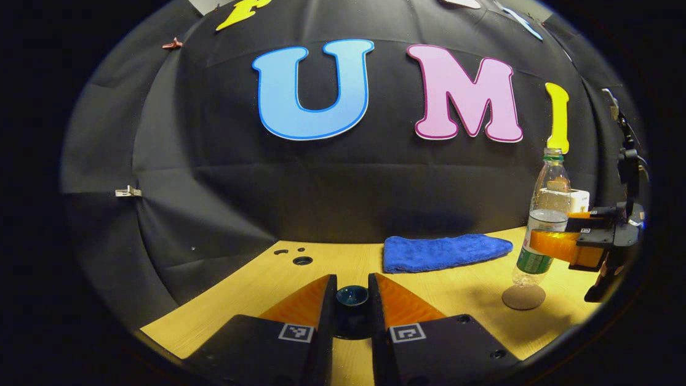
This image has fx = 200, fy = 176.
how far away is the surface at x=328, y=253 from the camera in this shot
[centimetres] 59.3 centimetres
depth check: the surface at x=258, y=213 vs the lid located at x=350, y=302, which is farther the surface at x=258, y=213
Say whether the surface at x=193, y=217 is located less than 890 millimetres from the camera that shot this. yes
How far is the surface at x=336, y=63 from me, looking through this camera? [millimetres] 410 millimetres
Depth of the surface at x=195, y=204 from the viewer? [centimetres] 55.7 centimetres
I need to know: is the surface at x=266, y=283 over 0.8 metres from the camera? no
